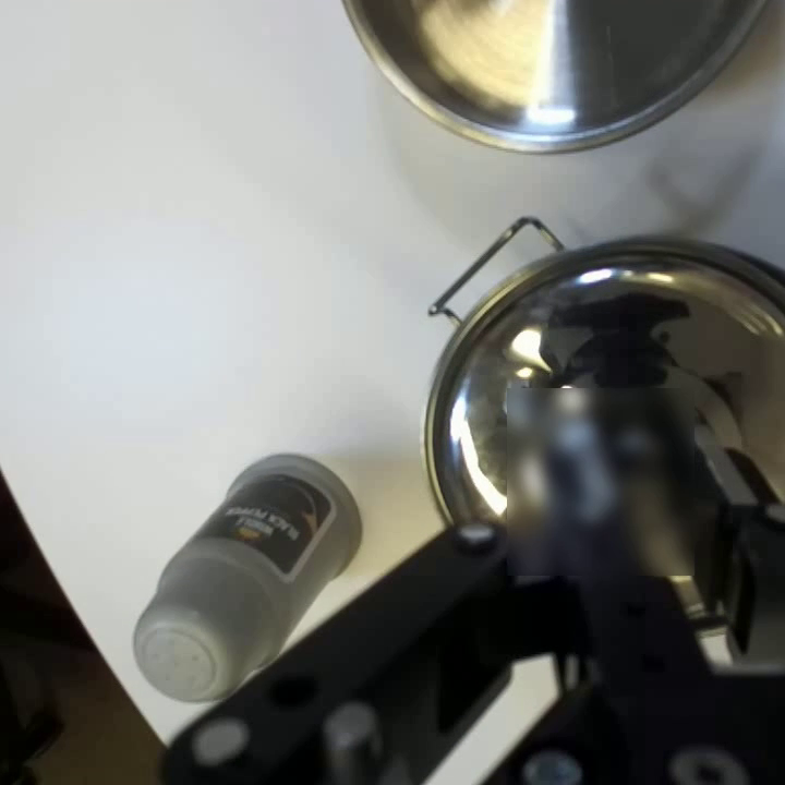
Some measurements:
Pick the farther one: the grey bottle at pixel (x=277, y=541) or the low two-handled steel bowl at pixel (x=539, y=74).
grey bottle
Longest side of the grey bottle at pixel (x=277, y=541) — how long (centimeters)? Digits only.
8.0
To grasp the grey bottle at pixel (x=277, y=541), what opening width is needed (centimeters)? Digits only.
3.6
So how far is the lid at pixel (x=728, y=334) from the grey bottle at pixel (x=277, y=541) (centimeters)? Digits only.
13.3
